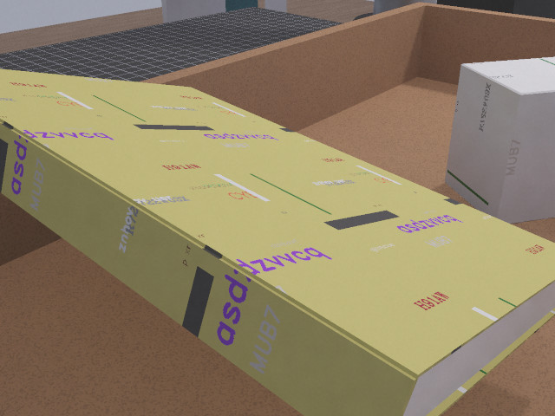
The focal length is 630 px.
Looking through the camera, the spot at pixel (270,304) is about 145 mm away.
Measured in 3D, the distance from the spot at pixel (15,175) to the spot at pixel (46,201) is 19 mm.
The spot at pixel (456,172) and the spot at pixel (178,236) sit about 287 mm from each other.
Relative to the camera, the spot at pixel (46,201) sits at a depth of 196 mm.
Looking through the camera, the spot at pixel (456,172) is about 409 mm away.
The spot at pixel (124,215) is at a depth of 174 mm.
